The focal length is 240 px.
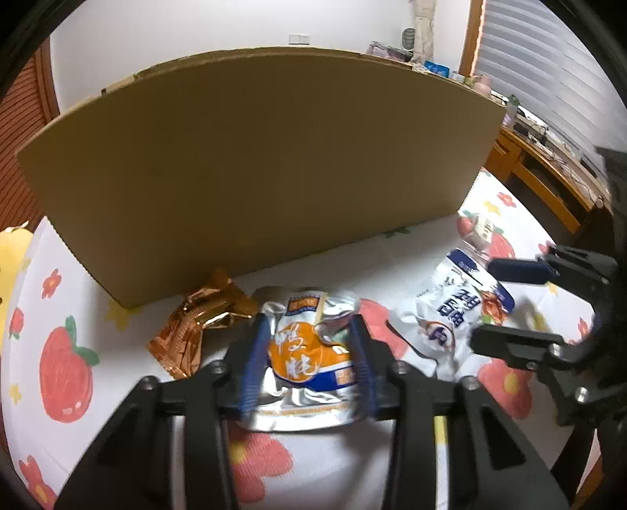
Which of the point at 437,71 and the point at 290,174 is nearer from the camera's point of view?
the point at 290,174

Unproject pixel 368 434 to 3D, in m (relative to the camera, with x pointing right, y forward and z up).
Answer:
(0.029, 0.094, -0.087)

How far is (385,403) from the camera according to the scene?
0.065 meters

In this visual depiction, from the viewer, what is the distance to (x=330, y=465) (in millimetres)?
84

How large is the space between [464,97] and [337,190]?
100 mm

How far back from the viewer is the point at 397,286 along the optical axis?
0.501 ft

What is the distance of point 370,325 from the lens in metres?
0.134

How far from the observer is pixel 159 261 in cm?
10.7

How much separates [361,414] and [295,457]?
0.039m

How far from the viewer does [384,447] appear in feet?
0.294

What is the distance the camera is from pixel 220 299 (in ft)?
0.375

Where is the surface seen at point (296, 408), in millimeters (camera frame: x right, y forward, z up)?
(-6, 95, -68)

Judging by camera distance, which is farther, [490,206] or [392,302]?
[490,206]

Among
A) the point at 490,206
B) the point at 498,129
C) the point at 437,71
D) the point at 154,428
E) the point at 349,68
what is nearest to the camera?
the point at 154,428

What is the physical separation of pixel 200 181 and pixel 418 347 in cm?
13.8

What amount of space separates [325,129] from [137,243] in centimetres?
9.9

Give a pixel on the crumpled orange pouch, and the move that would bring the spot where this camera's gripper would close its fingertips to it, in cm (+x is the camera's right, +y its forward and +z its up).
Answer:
(308,353), offset (-0.1, -2.7, -0.8)

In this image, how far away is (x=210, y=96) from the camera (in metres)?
0.060
